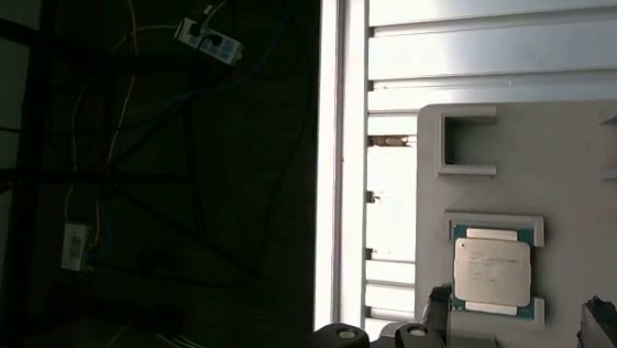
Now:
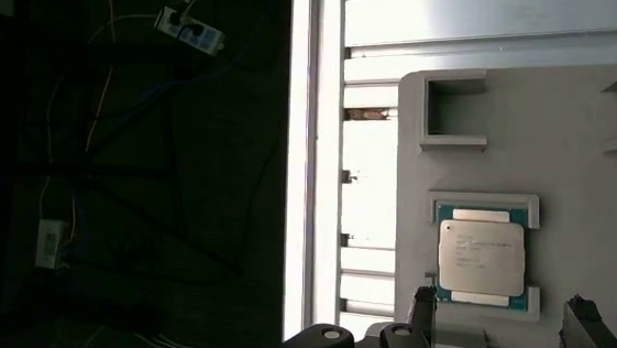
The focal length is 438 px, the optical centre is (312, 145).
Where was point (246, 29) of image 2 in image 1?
[264, 39]
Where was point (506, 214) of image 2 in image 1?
[514, 233]
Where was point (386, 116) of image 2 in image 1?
[406, 142]
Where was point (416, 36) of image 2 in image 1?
[433, 71]
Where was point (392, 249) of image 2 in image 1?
[412, 262]
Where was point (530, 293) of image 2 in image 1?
[536, 304]
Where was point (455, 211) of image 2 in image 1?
[469, 231]
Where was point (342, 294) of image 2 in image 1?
[367, 302]
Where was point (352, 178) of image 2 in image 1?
[375, 198]
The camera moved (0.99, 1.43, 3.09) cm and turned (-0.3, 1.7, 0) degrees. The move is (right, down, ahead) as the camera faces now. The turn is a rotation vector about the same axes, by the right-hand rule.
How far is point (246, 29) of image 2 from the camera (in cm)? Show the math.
Same point in image 1: (264, 39)
Lens distortion: small
With the camera's turn undone = (264, 39) rotated by (0.3, -1.7, 0) degrees = (251, 36)
Parallax in y = 36 − 29 = 7 px, too small to triangulate
Depth ≈ 124.4 cm
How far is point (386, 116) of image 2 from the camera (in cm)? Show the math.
Same point in image 1: (406, 142)
Lens distortion: small
With the camera's turn undone = (406, 142) rotated by (0.3, -1.7, 0) degrees = (392, 140)
Parallax in y = 140 − 116 = 24 px
Pixels from centre = 140 − 145 = -5 px
Depth = (focal length × move down − pixels from centre × move ahead) / parallax = (438 × 1.43 − (-5) × 3.09) / 24 = (626.34 − (-15.45)) / 24 = 641.79 / 24 = 26.7 cm
